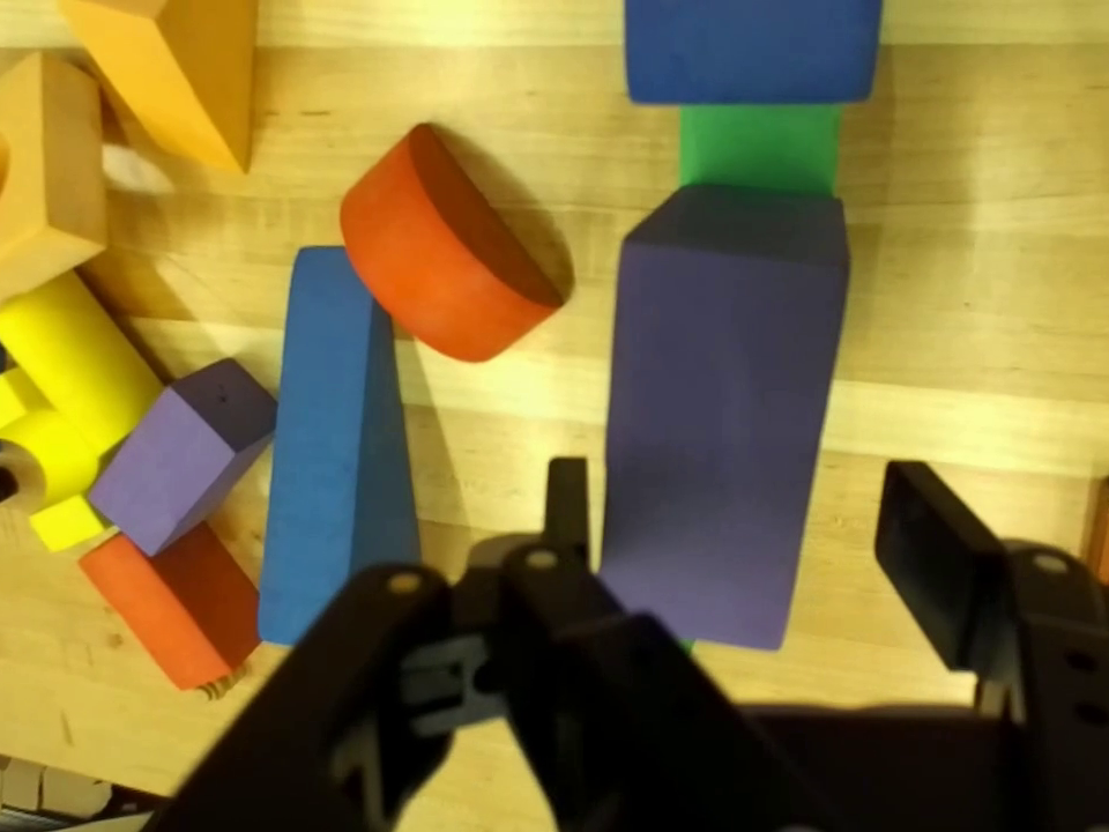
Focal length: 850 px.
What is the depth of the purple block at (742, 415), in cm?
14.1
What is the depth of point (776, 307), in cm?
13.3
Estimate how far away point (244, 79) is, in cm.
29.8
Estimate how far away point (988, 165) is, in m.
0.254
